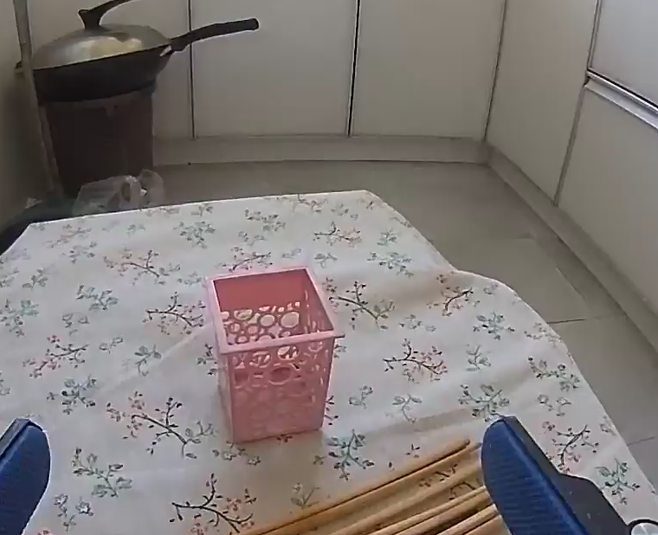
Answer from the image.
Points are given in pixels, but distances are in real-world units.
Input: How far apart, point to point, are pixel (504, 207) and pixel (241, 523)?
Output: 1182 mm.
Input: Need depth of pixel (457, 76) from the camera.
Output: 1351 mm.
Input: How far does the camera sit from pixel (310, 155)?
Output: 1419 mm.
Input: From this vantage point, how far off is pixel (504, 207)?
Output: 1332 mm.
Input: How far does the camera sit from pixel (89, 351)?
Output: 427 mm.
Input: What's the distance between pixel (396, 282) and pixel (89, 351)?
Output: 301 mm.
